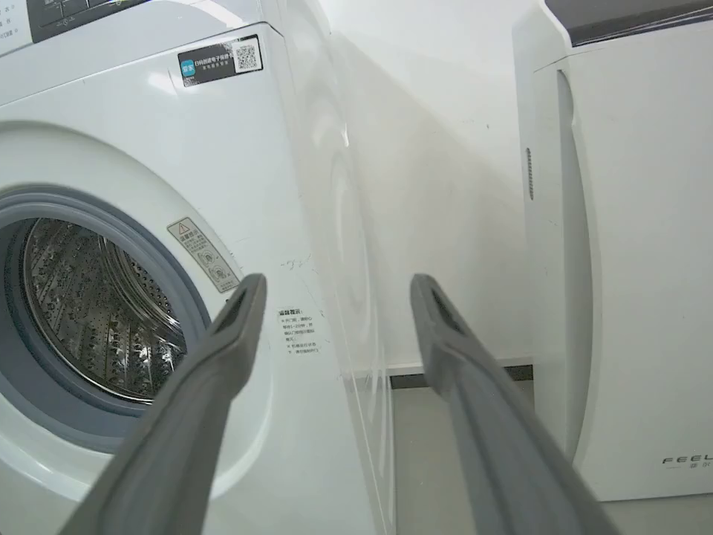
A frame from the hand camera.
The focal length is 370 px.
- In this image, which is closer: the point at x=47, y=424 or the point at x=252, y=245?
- the point at x=252, y=245
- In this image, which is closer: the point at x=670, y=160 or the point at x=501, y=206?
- the point at x=670, y=160
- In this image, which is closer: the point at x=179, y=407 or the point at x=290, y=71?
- the point at x=179, y=407
